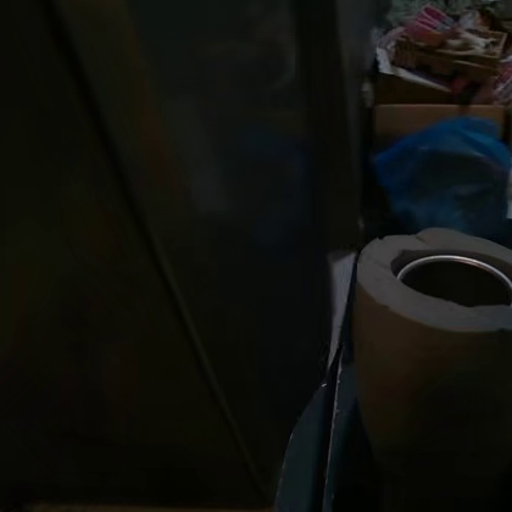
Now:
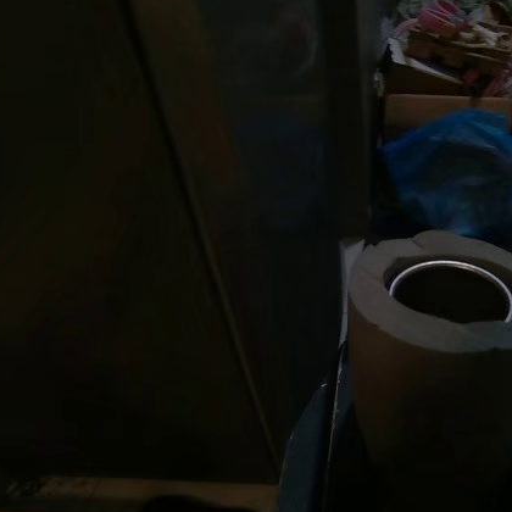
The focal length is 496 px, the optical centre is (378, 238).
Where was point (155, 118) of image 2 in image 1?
[108, 147]
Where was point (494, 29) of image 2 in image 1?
[482, 36]
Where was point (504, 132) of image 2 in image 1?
[494, 139]
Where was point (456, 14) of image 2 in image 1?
[443, 21]
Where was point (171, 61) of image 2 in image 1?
[119, 88]
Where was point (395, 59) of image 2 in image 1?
[382, 69]
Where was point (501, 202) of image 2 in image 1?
[494, 210]
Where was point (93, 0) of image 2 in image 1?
[34, 29]
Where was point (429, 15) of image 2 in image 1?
[415, 23]
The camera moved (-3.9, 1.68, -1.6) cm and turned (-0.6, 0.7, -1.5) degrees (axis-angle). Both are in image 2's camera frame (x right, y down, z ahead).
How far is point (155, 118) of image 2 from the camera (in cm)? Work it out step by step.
Same point in image 1: (108, 147)
Lens distortion: small
With the camera's turn undone = (108, 147) rotated by (0.6, -0.7, 1.5) degrees = (102, 134)
Disparity in x = 102 - 155 = -53 px
Pixels from centre = 102 - 378 = -276 px
Depth = (focal length * move right - pixels from centre * move ahead) / disparity = (496 * (-3.9) - (-276) * (-1.6)) / (-53) = (-1934.4 - 441.6) / (-53) = -2376 / (-53) = 44.8 cm
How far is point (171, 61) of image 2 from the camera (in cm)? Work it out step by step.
Same point in image 1: (119, 88)
Lens distortion: small
With the camera's turn undone = (119, 88) rotated by (0.6, -0.7, 1.5) degrees = (114, 74)
Disparity in x = 114 - 171 = -57 px
Pixels from centre = 114 - 378 = -264 px
Depth = (focal length * move right - pixels from centre * move ahead) / disparity = (496 * (-3.9) - (-264) * (-1.6)) / (-57) = (-1934.4 - 422.4) / (-57) = -2356.8 / (-57) = 41.3 cm
